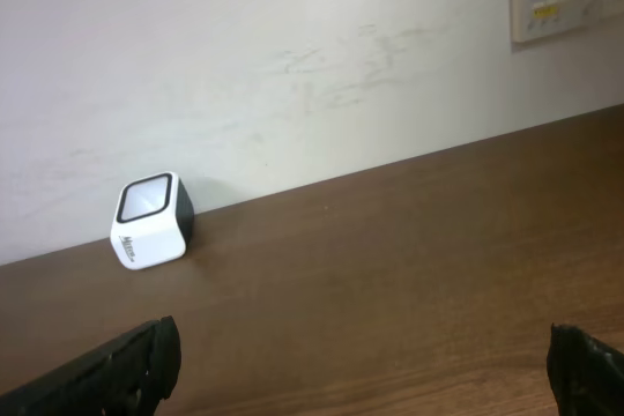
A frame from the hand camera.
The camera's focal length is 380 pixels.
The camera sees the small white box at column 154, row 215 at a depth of 50 cm.
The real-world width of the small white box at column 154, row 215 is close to 12 cm.
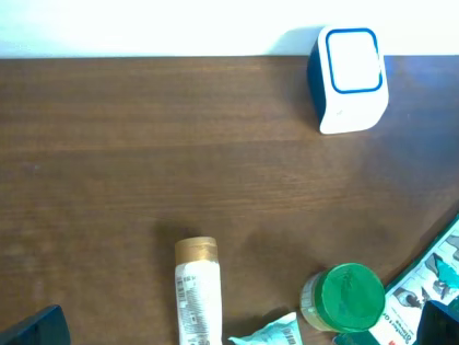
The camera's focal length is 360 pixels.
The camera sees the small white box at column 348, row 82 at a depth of 46 cm.
